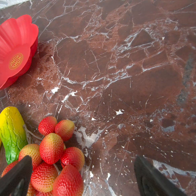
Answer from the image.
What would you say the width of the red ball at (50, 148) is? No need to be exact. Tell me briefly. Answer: Best guess: 3 cm.
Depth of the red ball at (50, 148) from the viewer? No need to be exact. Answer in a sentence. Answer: The red ball at (50, 148) sits about 16 cm away.
